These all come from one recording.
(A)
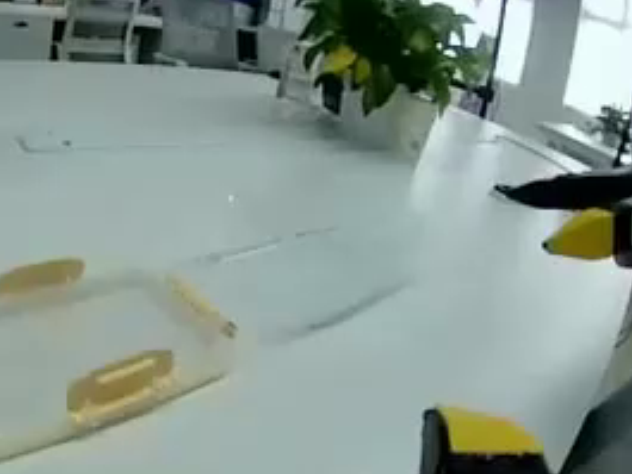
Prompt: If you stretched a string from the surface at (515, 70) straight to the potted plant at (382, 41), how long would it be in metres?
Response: The straight-line distance between the surface at (515, 70) and the potted plant at (382, 41) is 5.484 m.

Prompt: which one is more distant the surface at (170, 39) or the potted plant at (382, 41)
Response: Seen from the camera, of the surface at (170, 39) and the potted plant at (382, 41) the further one is the surface at (170, 39).

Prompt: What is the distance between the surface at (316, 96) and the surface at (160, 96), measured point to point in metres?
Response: The 3D distance between the surface at (316, 96) and the surface at (160, 96) comes to 0.419 m.

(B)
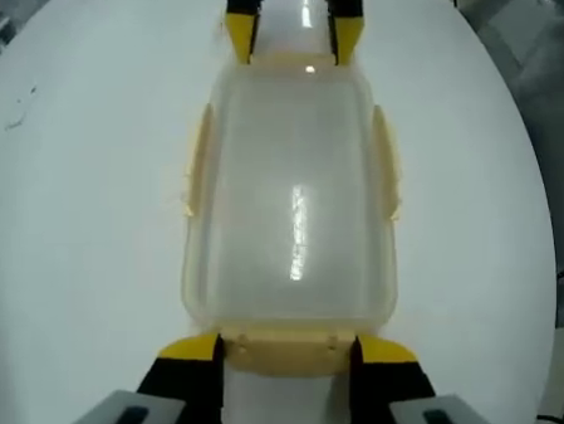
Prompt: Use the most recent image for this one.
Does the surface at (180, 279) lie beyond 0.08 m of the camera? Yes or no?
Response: yes

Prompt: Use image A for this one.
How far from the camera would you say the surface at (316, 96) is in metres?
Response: The depth of the surface at (316, 96) is 1.187 m.

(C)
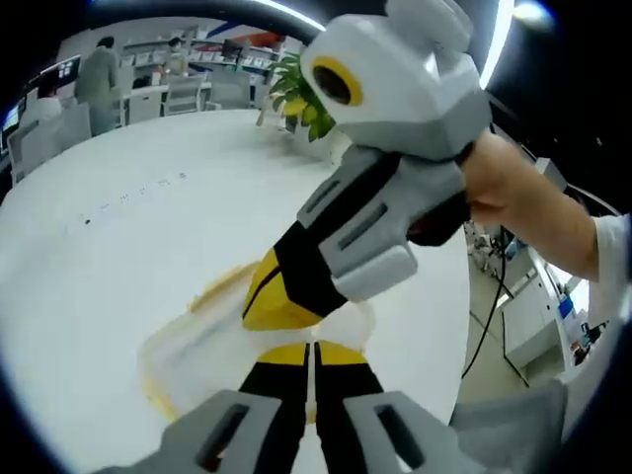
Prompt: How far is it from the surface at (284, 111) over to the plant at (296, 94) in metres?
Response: From the surface at (284, 111) to the plant at (296, 94) it is 0.060 m.

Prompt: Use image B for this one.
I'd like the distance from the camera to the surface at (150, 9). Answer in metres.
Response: The surface at (150, 9) has a depth from the camera of 0.243 m.

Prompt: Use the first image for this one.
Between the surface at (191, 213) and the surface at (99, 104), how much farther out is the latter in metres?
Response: The extra depth of the surface at (99, 104) over the surface at (191, 213) is 0.288 m.

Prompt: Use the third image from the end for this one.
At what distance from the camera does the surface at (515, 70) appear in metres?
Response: The surface at (515, 70) is at a depth of 5.515 m.

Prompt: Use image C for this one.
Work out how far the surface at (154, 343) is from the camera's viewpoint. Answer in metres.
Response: The surface at (154, 343) lies at roughly 0.143 m from the camera.

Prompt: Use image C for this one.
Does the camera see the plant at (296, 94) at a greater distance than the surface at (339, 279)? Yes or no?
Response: yes

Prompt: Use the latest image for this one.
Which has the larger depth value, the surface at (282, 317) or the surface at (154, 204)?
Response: Of the pair the surface at (282, 317) and the surface at (154, 204), the one farther out is the surface at (154, 204).

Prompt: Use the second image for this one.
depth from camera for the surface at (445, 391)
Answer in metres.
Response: The surface at (445, 391) has a depth from the camera of 0.111 m.

